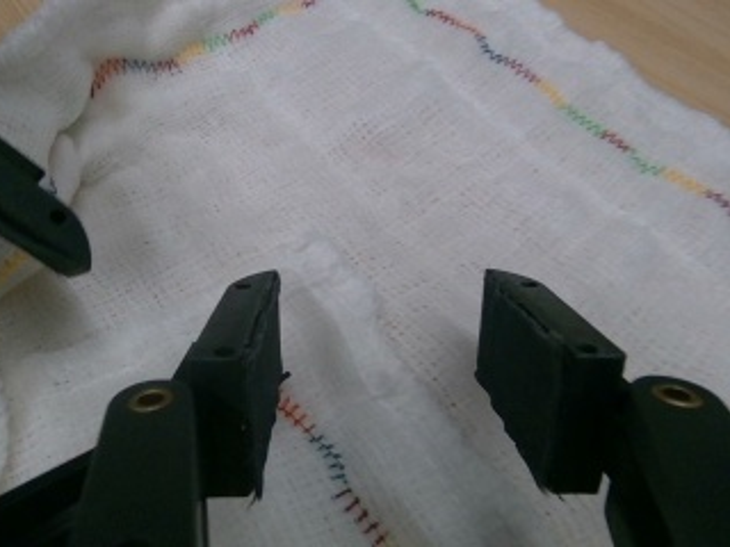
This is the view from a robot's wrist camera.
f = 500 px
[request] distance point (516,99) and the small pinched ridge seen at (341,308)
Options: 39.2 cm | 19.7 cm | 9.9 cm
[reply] 9.9 cm
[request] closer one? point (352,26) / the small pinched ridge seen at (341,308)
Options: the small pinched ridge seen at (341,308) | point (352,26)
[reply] the small pinched ridge seen at (341,308)
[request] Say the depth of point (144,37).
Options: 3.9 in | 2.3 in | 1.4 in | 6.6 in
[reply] 6.6 in
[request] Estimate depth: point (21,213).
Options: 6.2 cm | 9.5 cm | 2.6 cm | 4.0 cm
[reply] 9.5 cm
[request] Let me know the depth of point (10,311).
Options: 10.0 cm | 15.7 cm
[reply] 10.0 cm
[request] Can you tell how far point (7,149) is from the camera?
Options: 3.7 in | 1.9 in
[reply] 3.7 in
